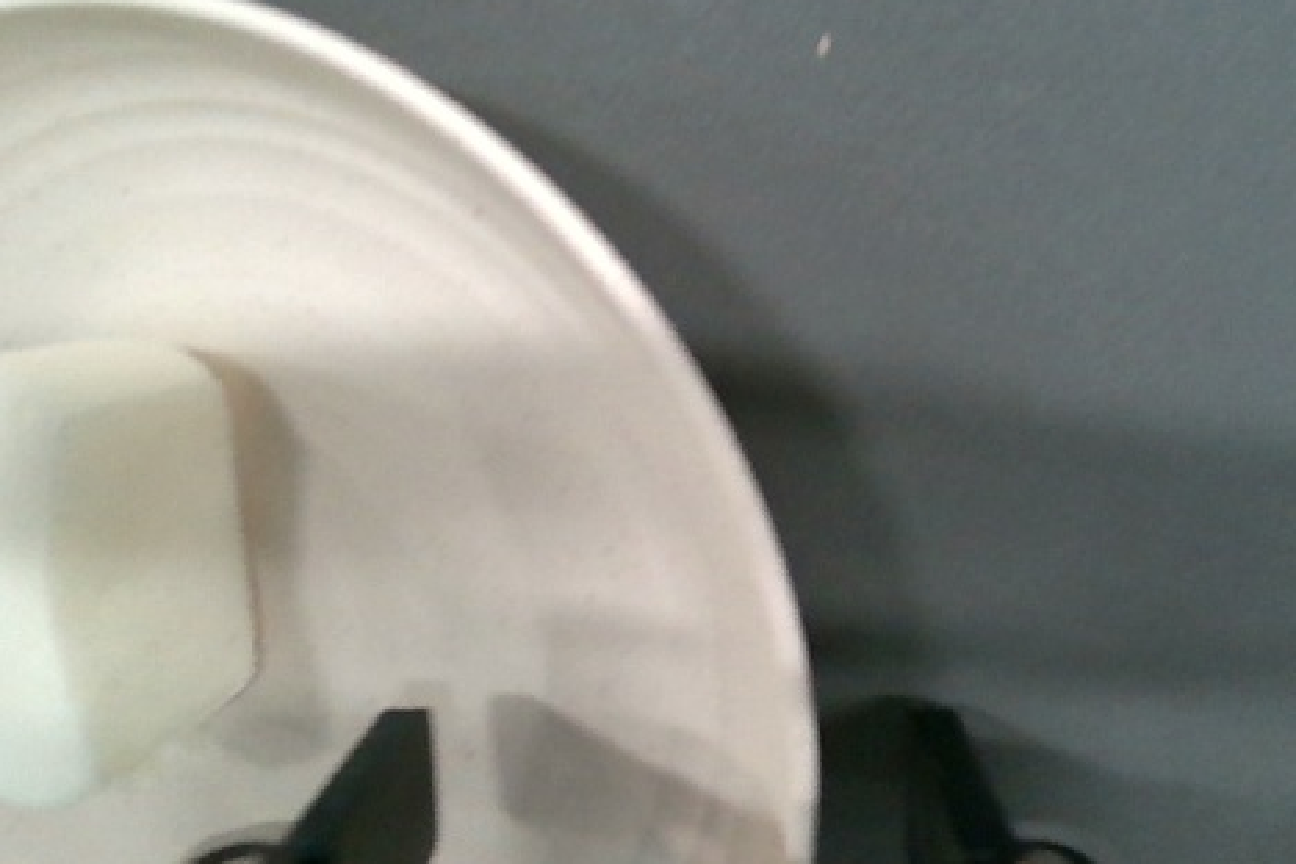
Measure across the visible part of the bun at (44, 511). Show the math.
Physical size ≈ 6.1 cm
Opposite edges: (24, 351), (80, 799)
Size in the image = sqrt((80 - 24)^2 + (799 - 351)^2) = 451 px
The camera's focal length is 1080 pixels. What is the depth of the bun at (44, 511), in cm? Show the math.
Depth = focal length * physical size / size in the image = 1080 * 6.1 / 451 = 14.6 cm
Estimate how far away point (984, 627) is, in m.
0.15
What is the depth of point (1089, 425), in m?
0.14
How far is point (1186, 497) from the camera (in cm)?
14.2
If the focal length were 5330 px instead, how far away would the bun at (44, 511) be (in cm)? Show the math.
Depth = focal length * physical size / size in the image = 5330 * 6.1 / 451 = 72.1 cm
